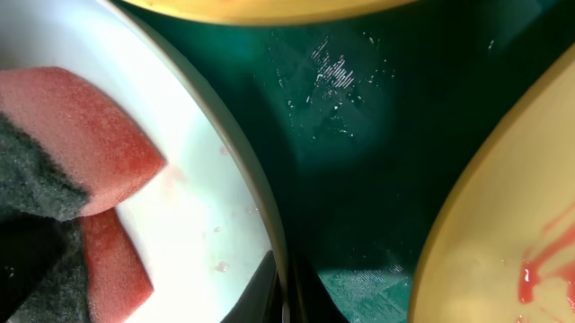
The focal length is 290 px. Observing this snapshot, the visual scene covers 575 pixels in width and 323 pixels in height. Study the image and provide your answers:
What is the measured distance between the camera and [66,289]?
0.337 feet

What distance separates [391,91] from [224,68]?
47 millimetres

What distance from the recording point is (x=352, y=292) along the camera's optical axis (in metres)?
0.10

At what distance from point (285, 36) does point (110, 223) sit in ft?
0.32

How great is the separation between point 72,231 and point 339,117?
4.03 inches

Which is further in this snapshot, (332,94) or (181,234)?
(181,234)

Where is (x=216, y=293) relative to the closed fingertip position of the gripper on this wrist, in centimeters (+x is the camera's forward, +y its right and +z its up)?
(1.9, -2.7, -1.7)

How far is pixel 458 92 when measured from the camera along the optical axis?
6.9 cm

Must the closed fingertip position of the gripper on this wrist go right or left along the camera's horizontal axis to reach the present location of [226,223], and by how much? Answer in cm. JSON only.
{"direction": "left", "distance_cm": 2.0}

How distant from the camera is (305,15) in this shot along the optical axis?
71 millimetres

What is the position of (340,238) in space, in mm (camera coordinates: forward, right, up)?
(92, 18, -25)

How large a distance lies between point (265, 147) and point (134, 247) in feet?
0.25

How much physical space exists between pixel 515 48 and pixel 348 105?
3.8cm

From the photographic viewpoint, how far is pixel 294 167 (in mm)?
89

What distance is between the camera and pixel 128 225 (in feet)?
0.39

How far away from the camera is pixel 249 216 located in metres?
0.10

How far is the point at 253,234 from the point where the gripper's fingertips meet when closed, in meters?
0.01

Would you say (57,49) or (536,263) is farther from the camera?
(57,49)

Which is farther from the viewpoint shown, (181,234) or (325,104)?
(181,234)

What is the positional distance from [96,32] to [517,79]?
0.380ft

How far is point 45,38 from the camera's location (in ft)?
0.32

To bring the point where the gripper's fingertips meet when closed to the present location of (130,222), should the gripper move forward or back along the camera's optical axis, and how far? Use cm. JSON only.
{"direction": "forward", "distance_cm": 2.1}

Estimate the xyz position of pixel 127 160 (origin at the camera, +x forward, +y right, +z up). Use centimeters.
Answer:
(9.1, -5.0, 0.0)

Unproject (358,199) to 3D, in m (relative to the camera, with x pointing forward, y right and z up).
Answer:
(0.086, 0.022, -0.012)

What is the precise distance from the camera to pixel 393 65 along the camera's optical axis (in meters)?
0.07
